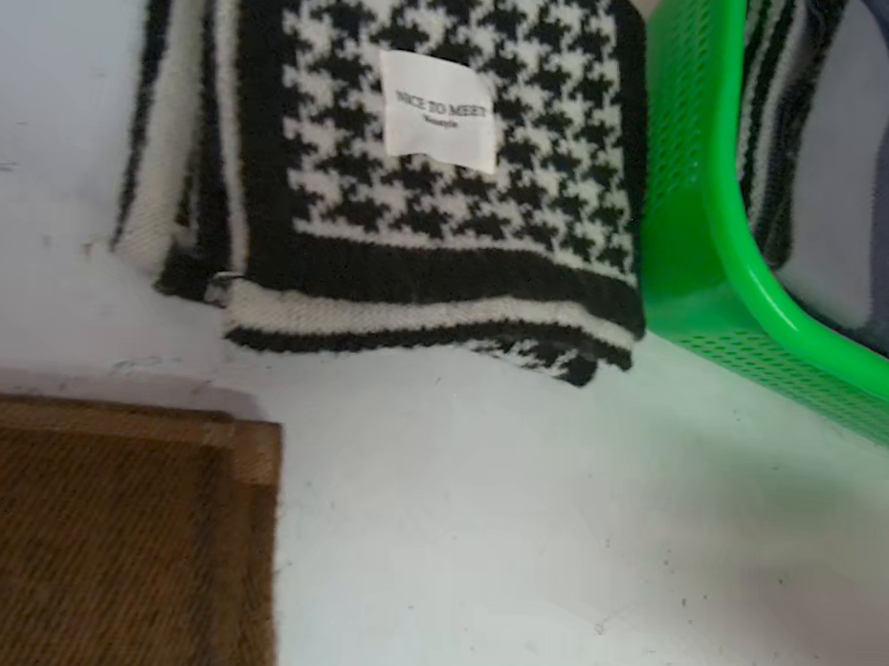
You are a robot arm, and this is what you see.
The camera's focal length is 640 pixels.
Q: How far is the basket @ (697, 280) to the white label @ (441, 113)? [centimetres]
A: 12.7 centimetres
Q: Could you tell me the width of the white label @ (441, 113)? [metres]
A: 0.046 metres
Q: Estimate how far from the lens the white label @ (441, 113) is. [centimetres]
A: 25.2 centimetres
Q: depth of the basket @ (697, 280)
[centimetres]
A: 27.6 centimetres
